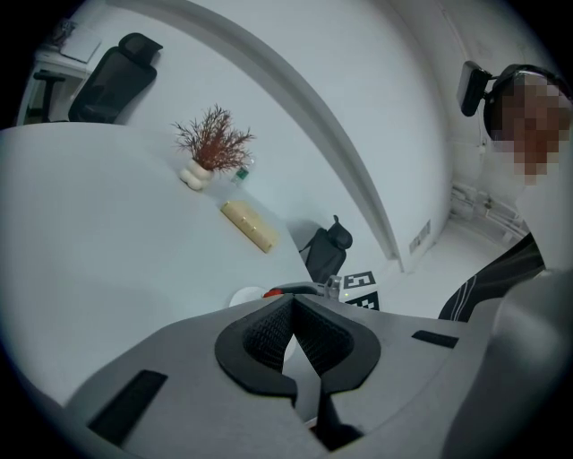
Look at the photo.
- the spot at pixel 285,254 depth (from camera): 58 centimetres
- 3D distance between the spot at pixel 390,197 and the spot at pixel 172,148: 159 centimetres
- distance from the spot at pixel 251,162 to the spot at pixel 358,208: 100 centimetres
- the spot at pixel 358,208 depth from viewpoint: 118 centimetres
